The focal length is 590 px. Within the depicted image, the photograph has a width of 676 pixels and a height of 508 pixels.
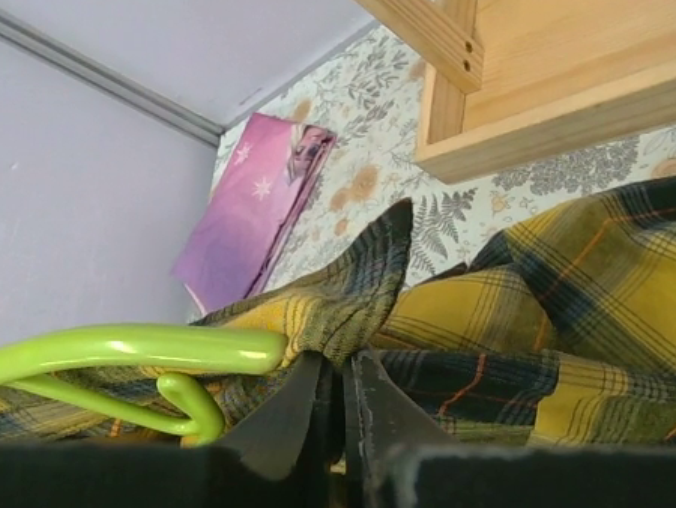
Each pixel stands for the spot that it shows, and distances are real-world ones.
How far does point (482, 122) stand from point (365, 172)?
0.163 m

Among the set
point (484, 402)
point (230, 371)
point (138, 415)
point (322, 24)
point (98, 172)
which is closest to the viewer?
point (230, 371)

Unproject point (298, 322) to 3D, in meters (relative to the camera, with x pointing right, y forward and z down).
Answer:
(-0.009, 0.136, 0.016)

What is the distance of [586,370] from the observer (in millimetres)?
228

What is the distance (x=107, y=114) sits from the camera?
0.941 meters

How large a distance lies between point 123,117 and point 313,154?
0.391 meters

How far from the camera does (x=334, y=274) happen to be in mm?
156

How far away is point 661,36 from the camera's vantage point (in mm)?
443

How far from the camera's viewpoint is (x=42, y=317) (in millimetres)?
800

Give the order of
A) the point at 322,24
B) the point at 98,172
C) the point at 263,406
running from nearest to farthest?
the point at 263,406, the point at 322,24, the point at 98,172

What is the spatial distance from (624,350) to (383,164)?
39.6cm

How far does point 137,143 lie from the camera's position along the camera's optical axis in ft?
3.164

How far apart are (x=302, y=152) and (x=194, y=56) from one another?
0.271m

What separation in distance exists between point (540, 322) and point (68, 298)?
71.1cm

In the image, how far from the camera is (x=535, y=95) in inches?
20.29

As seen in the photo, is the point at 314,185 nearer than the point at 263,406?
No

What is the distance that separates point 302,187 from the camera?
74.5 centimetres

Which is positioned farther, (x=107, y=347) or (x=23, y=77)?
(x=23, y=77)

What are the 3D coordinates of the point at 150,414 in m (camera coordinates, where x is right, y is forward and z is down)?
(-0.057, 0.177, 0.048)

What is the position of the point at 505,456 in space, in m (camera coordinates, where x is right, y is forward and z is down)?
(0.010, 0.034, 0.012)

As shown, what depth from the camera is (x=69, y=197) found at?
2.845 feet

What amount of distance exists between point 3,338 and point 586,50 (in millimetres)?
753

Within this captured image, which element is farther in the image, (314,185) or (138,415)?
(314,185)
